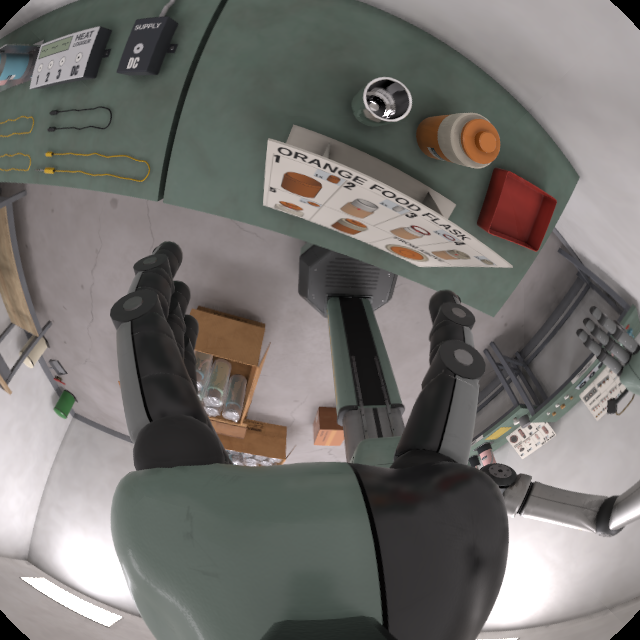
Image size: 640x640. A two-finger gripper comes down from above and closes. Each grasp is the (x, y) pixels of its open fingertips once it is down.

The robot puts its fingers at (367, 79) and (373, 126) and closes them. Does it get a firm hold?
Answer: Yes

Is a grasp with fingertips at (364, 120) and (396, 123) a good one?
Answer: No

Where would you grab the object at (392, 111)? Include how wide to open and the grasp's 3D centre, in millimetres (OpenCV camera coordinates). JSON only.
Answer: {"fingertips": [[355, 92], [379, 126]], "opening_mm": 90, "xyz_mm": [98, -429, 403]}

